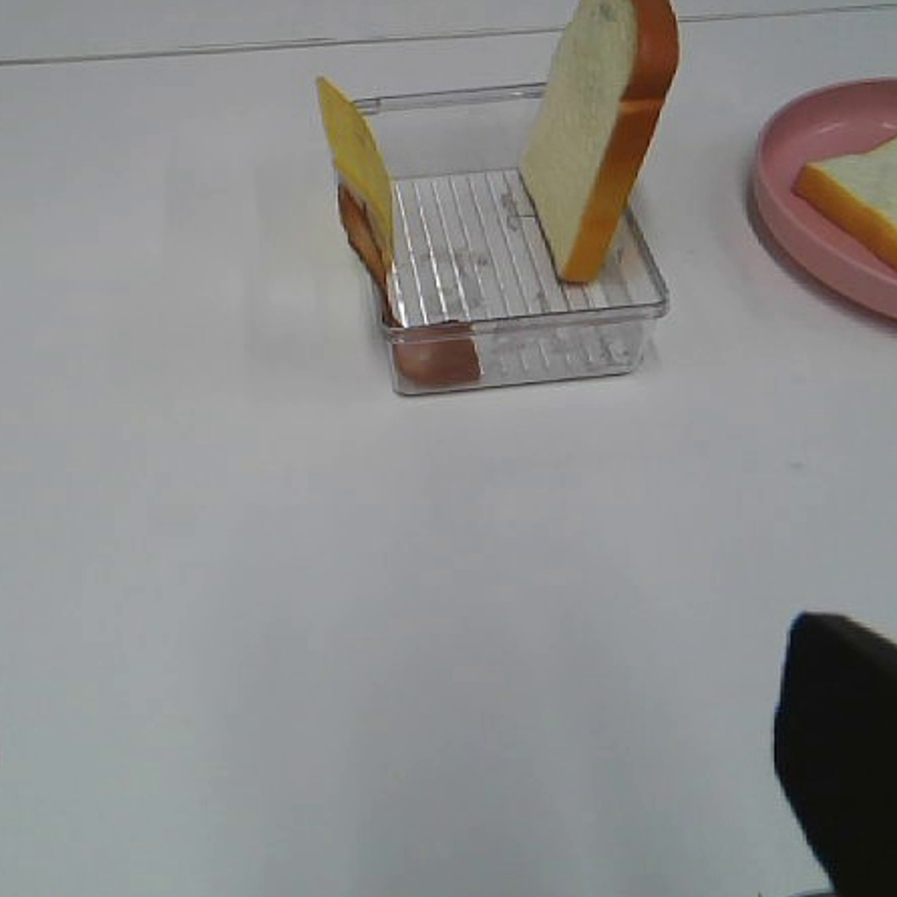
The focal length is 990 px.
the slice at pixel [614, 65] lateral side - Right.
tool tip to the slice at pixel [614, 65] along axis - 39.2 cm.
